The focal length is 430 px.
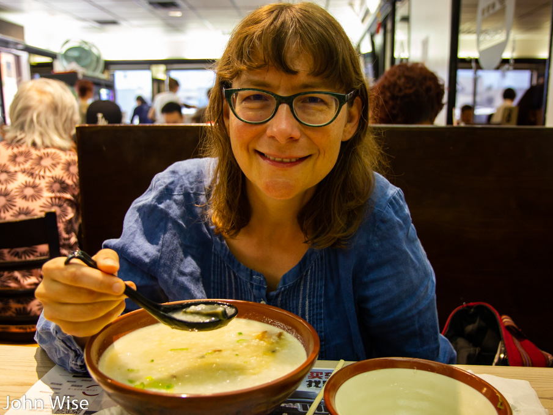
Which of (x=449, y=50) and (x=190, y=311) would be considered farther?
(x=449, y=50)

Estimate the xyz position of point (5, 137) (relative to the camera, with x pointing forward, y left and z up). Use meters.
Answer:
(2.18, 1.38, 0.35)

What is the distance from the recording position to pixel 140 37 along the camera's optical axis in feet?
39.1

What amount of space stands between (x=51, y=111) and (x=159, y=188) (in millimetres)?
1482

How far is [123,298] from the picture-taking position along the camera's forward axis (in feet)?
2.19

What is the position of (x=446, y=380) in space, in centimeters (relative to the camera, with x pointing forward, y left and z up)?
(60, -24, -24)

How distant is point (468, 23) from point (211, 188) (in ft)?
15.1

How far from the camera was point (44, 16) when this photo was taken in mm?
9520

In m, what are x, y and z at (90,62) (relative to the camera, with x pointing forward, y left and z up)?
(7.96, 3.46, 2.69)

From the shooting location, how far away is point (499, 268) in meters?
1.82

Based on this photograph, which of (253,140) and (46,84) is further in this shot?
(46,84)

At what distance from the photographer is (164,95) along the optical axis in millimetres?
7996

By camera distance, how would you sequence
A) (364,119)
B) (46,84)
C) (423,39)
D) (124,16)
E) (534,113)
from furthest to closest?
(124,16) > (423,39) > (534,113) > (46,84) > (364,119)

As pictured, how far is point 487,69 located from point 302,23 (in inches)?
121

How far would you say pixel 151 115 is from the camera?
8.63 meters

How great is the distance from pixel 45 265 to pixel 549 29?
3.32 meters

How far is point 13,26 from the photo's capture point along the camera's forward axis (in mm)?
9597

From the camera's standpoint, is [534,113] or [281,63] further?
[534,113]

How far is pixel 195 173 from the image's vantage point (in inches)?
47.2

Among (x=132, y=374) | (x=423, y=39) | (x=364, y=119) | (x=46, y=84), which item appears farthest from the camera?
(x=423, y=39)

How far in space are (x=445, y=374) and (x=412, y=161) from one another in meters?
1.29

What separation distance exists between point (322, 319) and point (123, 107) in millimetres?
13791

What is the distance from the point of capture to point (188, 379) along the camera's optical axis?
0.60 meters
